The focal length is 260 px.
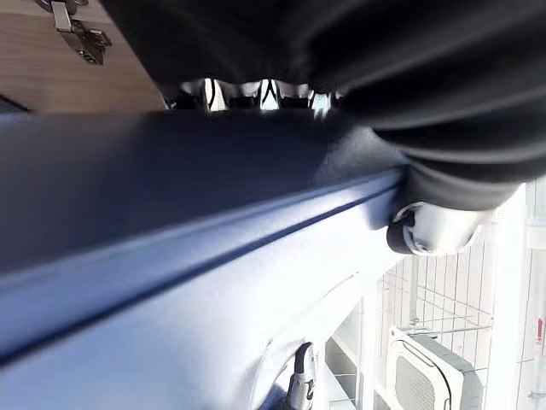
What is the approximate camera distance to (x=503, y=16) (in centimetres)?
4.1

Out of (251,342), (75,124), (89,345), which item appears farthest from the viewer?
(251,342)

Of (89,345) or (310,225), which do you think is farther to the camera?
(310,225)

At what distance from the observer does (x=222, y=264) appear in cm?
6.3

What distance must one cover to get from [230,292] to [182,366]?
2.5 cm

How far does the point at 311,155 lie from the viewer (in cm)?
8.6

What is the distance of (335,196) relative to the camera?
0.079m

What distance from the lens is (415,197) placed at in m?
0.107

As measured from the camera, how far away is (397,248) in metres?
0.129

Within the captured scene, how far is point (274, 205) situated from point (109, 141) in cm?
4.8

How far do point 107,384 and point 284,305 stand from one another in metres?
0.057

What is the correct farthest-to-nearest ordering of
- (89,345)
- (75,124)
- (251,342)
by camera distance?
1. (251,342)
2. (75,124)
3. (89,345)

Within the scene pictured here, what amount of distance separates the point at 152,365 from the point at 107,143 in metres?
0.058

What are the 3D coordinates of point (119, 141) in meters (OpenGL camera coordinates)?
(-0.044, 0.019, -0.071)

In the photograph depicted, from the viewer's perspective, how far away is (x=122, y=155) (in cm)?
6.7

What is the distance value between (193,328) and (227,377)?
0.042 meters

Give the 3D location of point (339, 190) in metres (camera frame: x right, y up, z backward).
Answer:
(0.018, 0.006, -0.079)

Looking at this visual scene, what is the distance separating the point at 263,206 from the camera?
64 mm

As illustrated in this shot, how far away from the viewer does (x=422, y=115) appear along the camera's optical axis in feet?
0.197

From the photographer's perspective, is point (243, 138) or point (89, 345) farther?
point (243, 138)

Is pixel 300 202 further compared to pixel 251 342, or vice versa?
pixel 251 342

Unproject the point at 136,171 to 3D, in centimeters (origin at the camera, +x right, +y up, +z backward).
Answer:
(-3.5, 1.0, -6.4)

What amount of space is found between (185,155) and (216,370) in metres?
0.070
